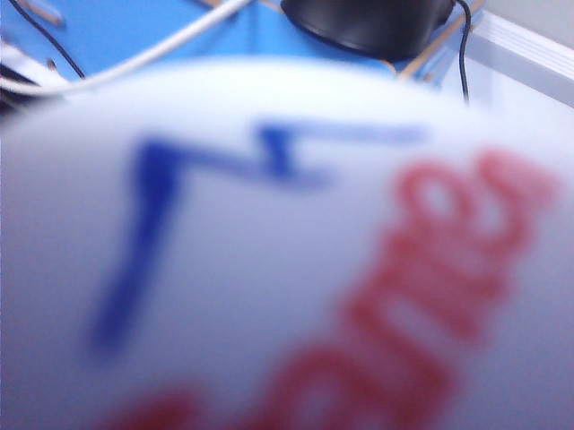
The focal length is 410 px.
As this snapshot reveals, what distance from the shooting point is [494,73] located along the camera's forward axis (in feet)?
1.093

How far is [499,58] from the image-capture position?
32.6 centimetres

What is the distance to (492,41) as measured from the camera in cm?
32.0

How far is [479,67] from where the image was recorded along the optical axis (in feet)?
1.099
